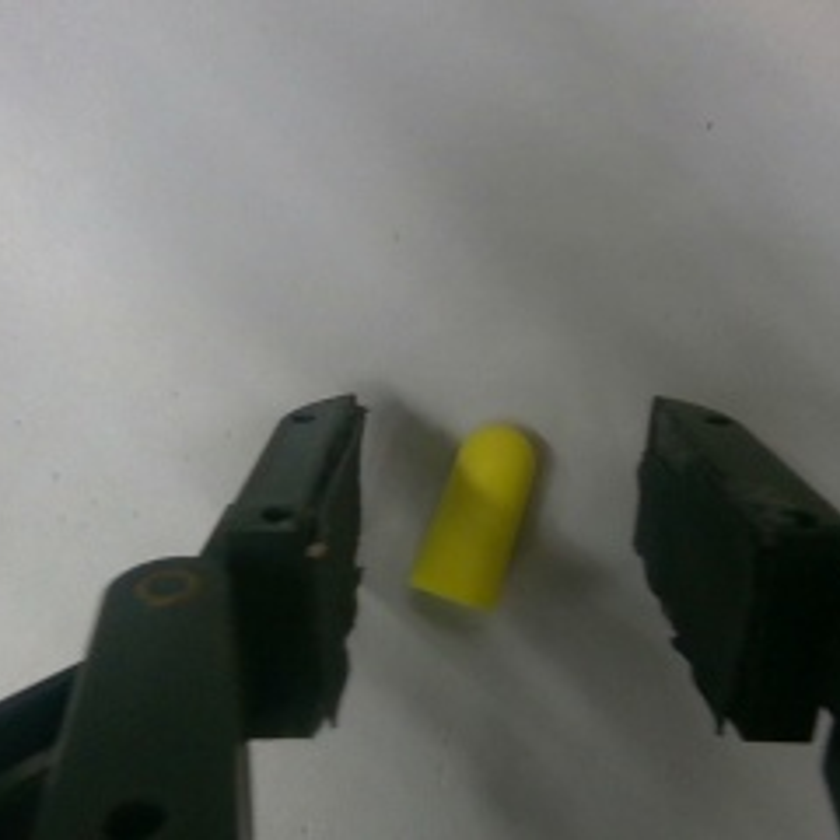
How much is the width of the pale yellow capsule @ (467, 551) in centimeters? Return JSON.
=> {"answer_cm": 1.1}
From the image, estimate how long the pale yellow capsule @ (467, 551) really is. Measure in centimeters. Return JSON.
=> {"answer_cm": 2.4}
So how far away from us is the pale yellow capsule @ (467, 551) in this picture in centimeters? Return JSON.
=> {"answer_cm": 10.0}
